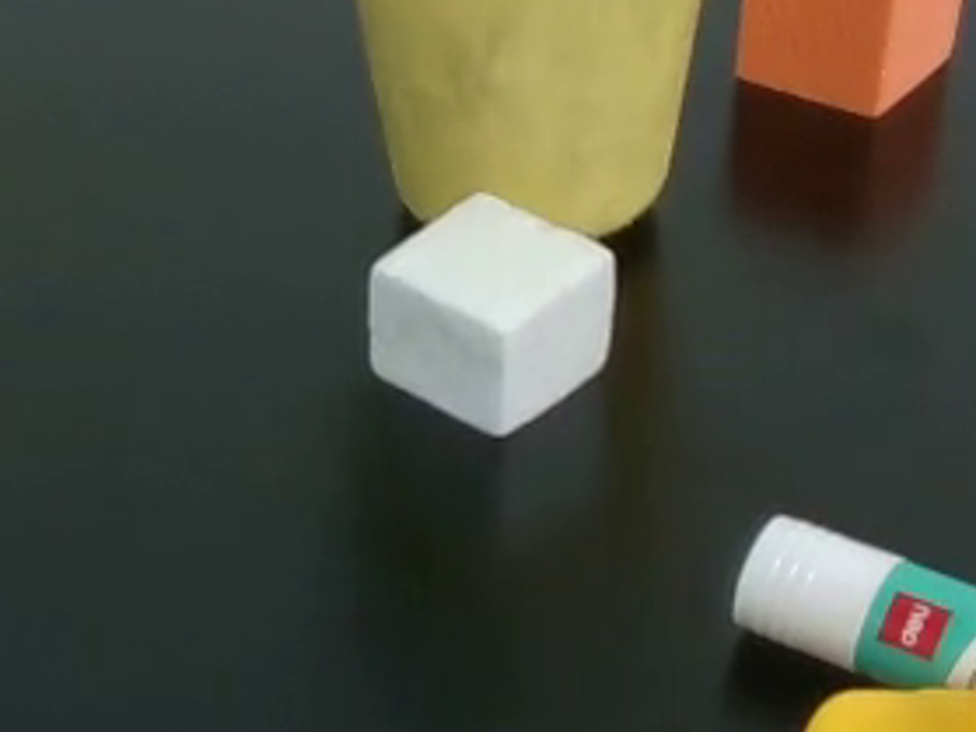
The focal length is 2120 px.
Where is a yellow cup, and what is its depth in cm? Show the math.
Position in the image: (529, 19)
Opposite edges: (368, 55), (698, 13)
Span in the image = √((698 − 368)² + (55 − 13)²) = 333 px
Real span ≈ 6.9 cm
Distance from the camera = focal length × real span ÷ span in the image = 2120 × 6.9 ÷ 333 = 43.9 cm
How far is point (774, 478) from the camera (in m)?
0.397
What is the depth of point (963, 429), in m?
0.404
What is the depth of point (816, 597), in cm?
35.3
